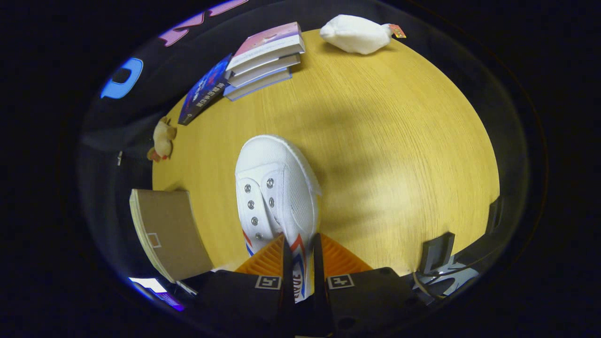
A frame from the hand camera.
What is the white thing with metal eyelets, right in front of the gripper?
A white sneaker

Estimate the distance between the camera and the white shoe at (277, 188).
0.128m

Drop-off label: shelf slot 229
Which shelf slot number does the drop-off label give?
The drop-off label gives shelf slot 229.

Distance from camera: which is greater, pixel (245, 208) or pixel (302, 74)?
pixel (302, 74)

Which is closer: pixel (245, 245), the worktop at (398, 141)?
the worktop at (398, 141)

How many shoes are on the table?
There is one shoe on the table.

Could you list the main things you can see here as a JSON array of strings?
["white sneaker", "stack of books", "white bag-like object", "small tan and brown toy", "beige box-like object", "wooden table", "orange and black gripper"]

